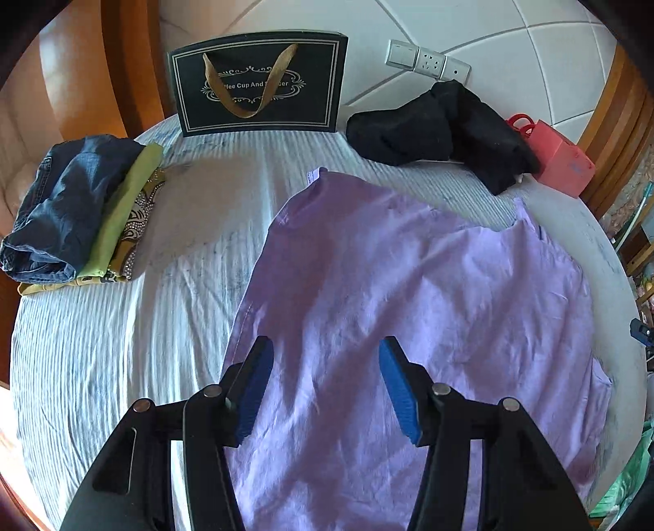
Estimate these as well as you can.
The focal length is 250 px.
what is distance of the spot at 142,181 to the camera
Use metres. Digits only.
0.236
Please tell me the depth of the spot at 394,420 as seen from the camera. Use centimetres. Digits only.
17.3
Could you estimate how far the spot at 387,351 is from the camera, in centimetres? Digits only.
10.5
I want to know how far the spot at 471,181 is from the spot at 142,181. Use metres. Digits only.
0.497
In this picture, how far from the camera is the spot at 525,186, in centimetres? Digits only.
40.1
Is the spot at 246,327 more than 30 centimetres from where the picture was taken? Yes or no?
no
